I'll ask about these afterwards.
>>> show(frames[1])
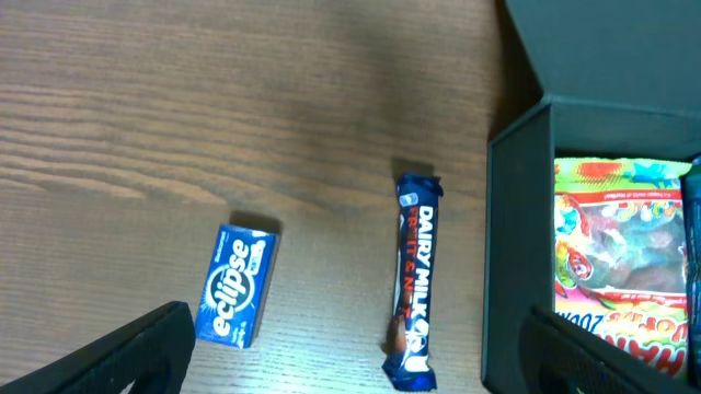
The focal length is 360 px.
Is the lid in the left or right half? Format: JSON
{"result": "right"}

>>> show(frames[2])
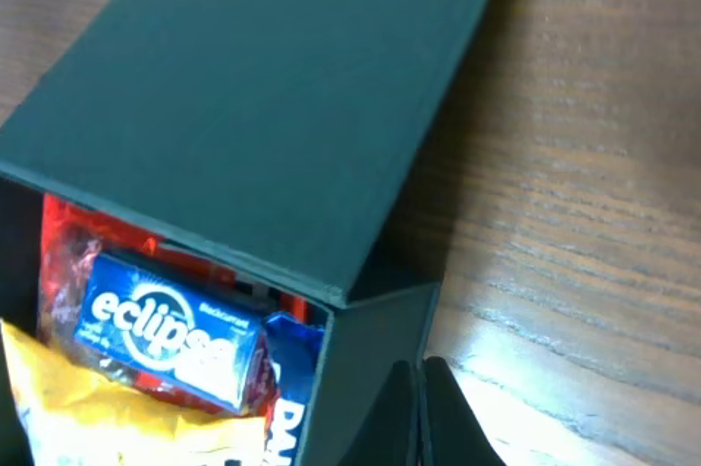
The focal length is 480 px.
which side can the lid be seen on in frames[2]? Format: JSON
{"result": "left"}

